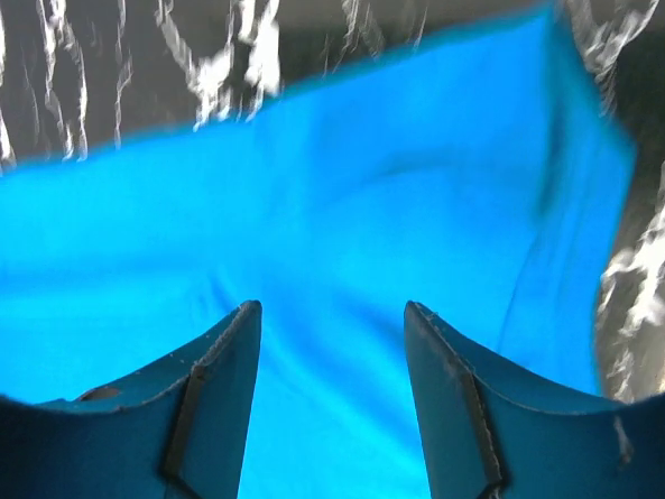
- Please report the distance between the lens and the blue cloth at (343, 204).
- 216 mm.
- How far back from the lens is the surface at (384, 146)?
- 203 mm.
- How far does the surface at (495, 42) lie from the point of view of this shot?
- 182 mm.
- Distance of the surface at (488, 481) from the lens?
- 69 mm.
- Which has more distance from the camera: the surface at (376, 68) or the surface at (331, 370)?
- The surface at (331, 370).
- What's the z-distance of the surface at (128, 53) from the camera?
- 242 mm.
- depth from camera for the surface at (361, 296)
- 226 mm.
